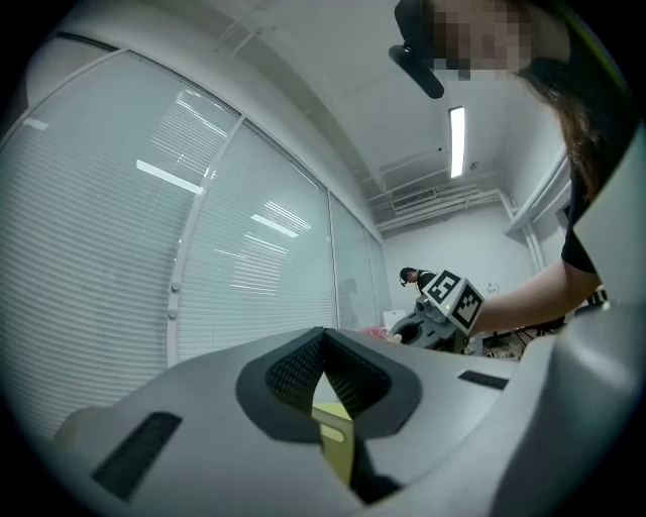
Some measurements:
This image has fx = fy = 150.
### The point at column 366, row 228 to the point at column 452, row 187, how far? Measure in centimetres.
212 cm or so.

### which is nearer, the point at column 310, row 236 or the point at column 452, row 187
Looks like the point at column 310, row 236.

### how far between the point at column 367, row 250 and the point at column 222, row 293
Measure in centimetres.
Roughly 211 cm in a straight line.

